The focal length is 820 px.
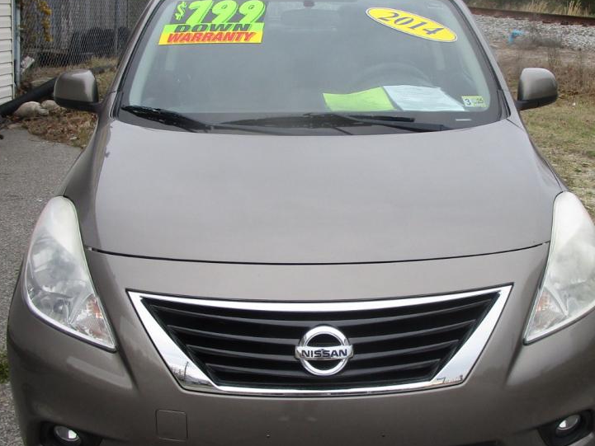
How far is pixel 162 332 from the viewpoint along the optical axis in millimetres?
2123

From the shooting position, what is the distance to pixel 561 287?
90.4 inches

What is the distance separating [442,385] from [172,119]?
1.57 meters

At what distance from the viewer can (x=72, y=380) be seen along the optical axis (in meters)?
2.17

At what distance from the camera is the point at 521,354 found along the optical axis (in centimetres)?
212

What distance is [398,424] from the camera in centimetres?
202

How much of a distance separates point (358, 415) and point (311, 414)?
0.12m

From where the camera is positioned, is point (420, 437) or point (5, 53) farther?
point (5, 53)

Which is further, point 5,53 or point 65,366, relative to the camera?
point 5,53

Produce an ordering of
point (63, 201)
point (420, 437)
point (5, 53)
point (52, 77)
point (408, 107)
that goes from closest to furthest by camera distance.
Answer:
point (420, 437) → point (63, 201) → point (408, 107) → point (5, 53) → point (52, 77)

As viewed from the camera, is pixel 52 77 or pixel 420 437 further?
pixel 52 77

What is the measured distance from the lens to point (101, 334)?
86.4 inches

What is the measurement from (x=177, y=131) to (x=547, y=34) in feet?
48.1

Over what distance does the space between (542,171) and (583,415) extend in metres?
0.88

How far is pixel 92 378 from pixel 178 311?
28cm

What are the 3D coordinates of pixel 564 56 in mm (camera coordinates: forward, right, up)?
(14245, 4728, 2952)

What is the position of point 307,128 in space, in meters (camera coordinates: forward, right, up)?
(3.01, 0.04, 0.35)

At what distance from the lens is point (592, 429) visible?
2285 mm

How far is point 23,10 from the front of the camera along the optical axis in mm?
10814

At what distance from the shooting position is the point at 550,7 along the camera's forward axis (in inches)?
1007

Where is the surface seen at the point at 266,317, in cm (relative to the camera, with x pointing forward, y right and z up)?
(207, -8, -24)

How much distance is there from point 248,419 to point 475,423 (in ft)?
1.89

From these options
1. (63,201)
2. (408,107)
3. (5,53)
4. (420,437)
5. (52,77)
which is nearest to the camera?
(420,437)
